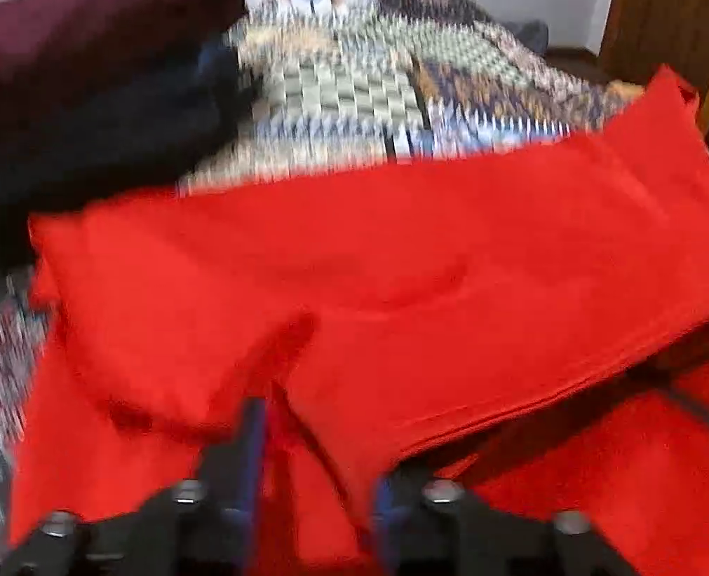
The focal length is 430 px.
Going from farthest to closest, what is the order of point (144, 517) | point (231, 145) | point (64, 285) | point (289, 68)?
point (289, 68) > point (231, 145) > point (64, 285) > point (144, 517)

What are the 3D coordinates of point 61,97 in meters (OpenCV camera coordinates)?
(-0.162, -0.111, 0.186)

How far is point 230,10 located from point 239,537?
29.4 cm

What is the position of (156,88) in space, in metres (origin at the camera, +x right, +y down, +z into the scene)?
(-0.119, -0.126, 0.228)

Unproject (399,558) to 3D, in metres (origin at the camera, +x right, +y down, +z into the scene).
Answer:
(0.009, 0.049, 0.068)

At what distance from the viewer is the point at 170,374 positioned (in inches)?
6.23

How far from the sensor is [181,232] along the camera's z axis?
214 millimetres

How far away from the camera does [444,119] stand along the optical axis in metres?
0.351

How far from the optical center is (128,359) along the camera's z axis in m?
0.160

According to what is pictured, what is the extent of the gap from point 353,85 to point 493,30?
43.2 centimetres

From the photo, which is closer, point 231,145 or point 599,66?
point 231,145

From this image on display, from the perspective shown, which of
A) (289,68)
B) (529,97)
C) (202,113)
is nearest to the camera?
(202,113)

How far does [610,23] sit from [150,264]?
2.426 m

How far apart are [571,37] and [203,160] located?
2293 mm

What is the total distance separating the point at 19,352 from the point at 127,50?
187 mm

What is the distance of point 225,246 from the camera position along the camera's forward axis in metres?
0.211

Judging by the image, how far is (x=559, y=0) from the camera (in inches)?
61.60

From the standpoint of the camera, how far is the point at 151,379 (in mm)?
155

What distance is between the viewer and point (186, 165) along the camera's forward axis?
28.4cm

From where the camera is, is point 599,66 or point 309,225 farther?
point 599,66

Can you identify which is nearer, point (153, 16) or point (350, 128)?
point (153, 16)

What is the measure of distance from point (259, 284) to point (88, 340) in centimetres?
8.1

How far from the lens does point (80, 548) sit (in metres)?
0.056
